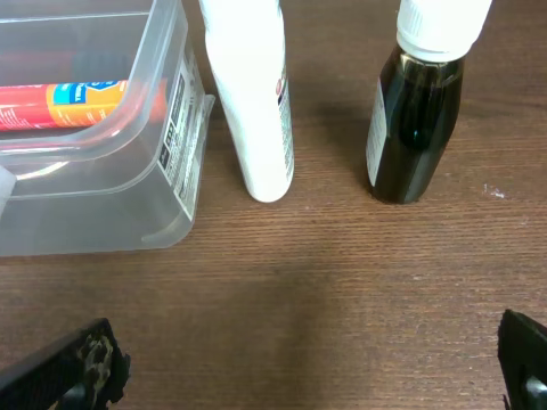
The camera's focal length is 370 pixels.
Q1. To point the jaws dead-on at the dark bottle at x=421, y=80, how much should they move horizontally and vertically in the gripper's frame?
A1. The in-plane displacement from the gripper axis to the dark bottle at x=421, y=80 amounts to 50 millimeters right and 55 millimeters up.

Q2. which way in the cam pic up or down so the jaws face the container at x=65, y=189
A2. Up, in the camera frame.

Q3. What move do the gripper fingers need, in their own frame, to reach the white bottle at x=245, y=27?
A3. Roughly 16 millimeters left, 74 millimeters up and 70 millimeters forward.

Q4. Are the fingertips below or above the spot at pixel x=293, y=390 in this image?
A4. The fingertips appear above the spot at pixel x=293, y=390 in the image.

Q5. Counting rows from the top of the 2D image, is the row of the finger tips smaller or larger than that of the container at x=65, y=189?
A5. The row number is larger for the finger tips.

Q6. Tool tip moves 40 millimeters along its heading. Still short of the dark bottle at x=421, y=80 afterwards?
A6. yes

